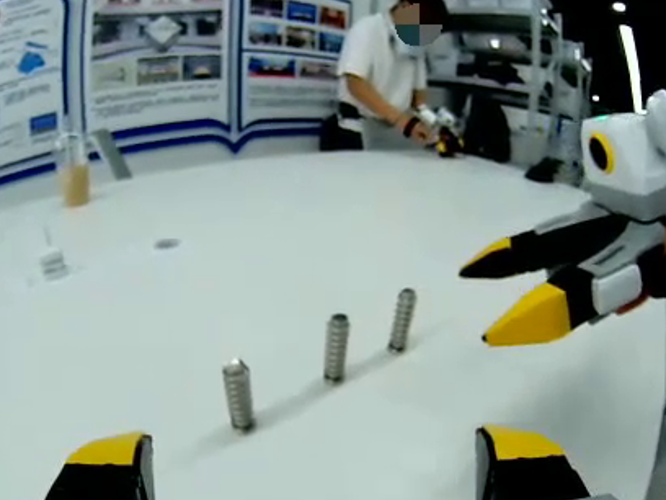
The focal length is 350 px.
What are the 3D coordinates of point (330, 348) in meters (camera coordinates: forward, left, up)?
(0.236, 0.001, -0.069)

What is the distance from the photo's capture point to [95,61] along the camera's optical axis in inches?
55.83

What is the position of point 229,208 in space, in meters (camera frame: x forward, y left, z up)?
(0.624, 0.192, 0.079)

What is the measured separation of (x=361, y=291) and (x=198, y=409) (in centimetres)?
21.7

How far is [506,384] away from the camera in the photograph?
24.8 cm

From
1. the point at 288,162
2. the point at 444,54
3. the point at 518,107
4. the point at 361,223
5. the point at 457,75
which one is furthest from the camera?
the point at 518,107

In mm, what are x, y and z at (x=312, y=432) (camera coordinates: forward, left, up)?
(204, 12, -119)

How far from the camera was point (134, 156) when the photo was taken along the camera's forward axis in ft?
5.971

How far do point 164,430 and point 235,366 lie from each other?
0.080 m

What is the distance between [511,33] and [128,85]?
2.753 m

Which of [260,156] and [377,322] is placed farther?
[260,156]

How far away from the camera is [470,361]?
10.85 inches

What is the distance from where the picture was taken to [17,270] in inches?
14.08

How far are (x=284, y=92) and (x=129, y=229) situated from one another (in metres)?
2.113

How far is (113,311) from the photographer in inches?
11.93

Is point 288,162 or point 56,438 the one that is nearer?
point 56,438

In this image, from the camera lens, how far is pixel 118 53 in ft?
4.880

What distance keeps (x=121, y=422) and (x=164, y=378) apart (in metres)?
0.053

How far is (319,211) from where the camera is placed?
24.69 inches

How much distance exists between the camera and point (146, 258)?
1.366 feet

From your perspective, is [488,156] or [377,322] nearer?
[377,322]

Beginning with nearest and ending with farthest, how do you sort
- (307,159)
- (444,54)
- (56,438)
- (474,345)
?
(56,438)
(474,345)
(307,159)
(444,54)

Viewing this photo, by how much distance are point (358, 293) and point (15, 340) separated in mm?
379
